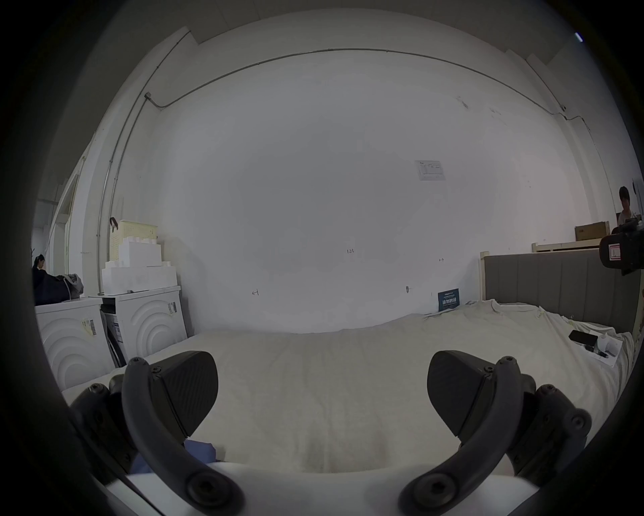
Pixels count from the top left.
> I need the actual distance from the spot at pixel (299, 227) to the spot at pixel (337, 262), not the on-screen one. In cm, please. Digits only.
32.4
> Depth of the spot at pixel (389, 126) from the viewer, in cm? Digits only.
115.5
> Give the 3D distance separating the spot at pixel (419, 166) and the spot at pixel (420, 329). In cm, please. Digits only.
106.8
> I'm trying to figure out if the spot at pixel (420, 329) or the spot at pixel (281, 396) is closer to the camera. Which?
spot at pixel (281, 396)
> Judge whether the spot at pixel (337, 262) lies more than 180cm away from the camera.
no
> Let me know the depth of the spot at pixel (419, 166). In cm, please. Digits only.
113.7
